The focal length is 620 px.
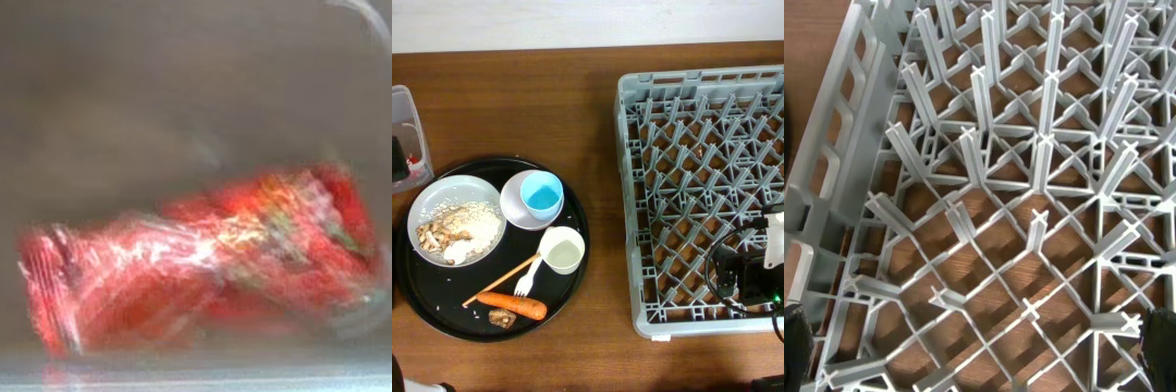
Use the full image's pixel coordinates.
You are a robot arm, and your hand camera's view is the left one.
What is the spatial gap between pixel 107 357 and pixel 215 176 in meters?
0.083

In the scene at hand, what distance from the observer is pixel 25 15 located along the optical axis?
0.288 m

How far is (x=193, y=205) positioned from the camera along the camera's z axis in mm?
255

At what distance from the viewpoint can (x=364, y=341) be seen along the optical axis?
0.230 metres

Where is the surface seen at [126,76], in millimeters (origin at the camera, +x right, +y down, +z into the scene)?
(-29, -51, 274)

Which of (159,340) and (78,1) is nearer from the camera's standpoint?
(159,340)

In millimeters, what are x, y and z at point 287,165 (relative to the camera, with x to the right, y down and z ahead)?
(38, -12, 252)

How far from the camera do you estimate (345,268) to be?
9.18 inches

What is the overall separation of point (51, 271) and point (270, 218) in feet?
0.283

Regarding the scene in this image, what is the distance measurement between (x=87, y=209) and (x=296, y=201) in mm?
86

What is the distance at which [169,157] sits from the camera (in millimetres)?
262

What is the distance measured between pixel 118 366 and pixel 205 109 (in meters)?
0.111

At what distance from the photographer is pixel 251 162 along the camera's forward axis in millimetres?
255

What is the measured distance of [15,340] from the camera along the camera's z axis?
25.6 cm

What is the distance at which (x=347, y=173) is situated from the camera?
24.7cm
